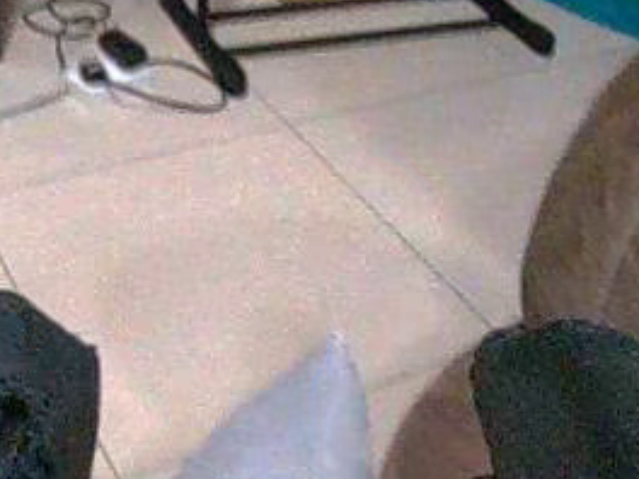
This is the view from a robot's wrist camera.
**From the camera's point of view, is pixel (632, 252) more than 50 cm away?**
Yes

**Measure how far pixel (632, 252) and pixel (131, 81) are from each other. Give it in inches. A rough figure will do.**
Straight line: 45 in.

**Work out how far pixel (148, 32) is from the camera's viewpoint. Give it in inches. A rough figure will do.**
70 in or so.

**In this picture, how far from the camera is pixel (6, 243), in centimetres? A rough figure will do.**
Roughly 132 cm.

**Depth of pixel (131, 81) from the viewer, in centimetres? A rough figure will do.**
I'd say 165 cm.

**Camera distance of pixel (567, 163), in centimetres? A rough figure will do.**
I'd estimate 71 cm.

